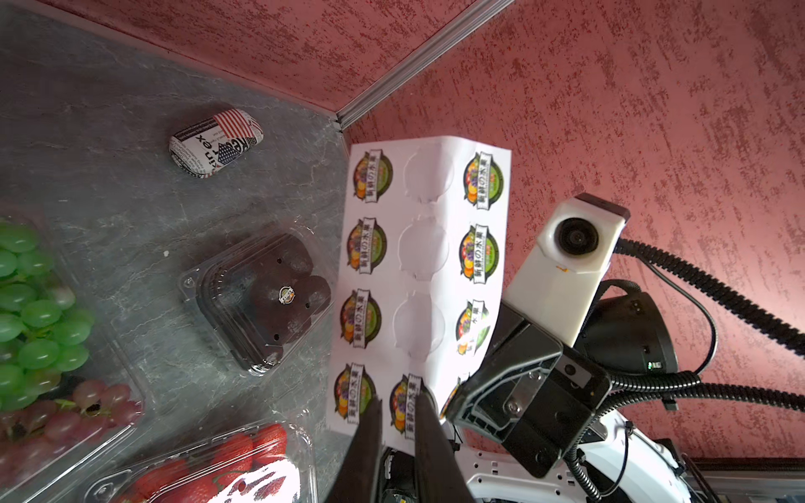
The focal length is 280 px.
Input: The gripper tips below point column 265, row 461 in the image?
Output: no
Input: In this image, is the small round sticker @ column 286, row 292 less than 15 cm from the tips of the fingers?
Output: no
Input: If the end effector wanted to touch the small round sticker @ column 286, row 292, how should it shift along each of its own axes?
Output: left 15.1 cm, down 13.1 cm, forward 25.1 cm
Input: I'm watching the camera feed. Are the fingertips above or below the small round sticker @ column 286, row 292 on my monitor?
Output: below
